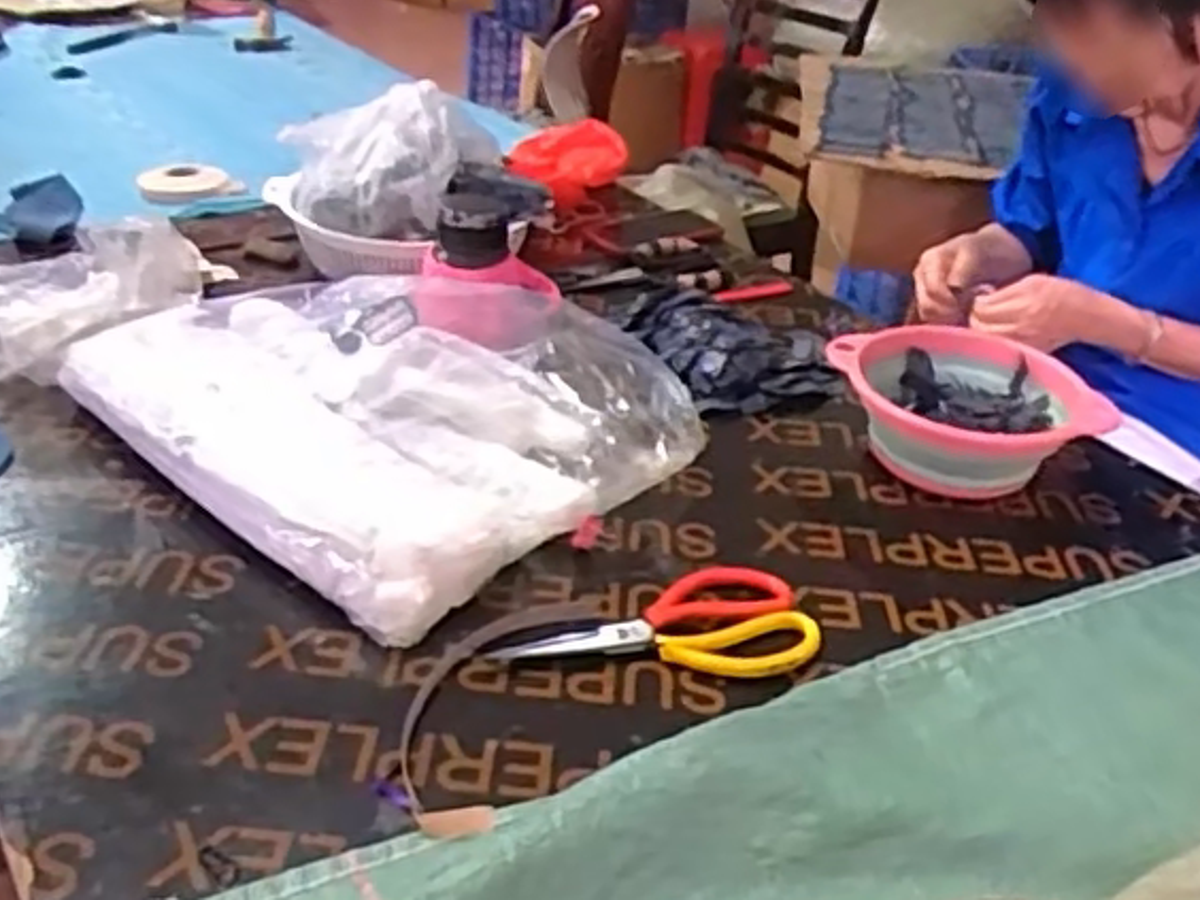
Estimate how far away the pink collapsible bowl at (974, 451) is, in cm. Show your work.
Edge pixels: (864, 411), (1121, 413)
Actual span ≈ 22.0 cm
Span in pixels = √((1121 − 864)² + (413 − 411)²) = 257 px
Focal length ≈ 1190 px
Distance from the camera = focal length × actual span / span in pixels = 1190 × 22.0 / 257 = 101.9 cm
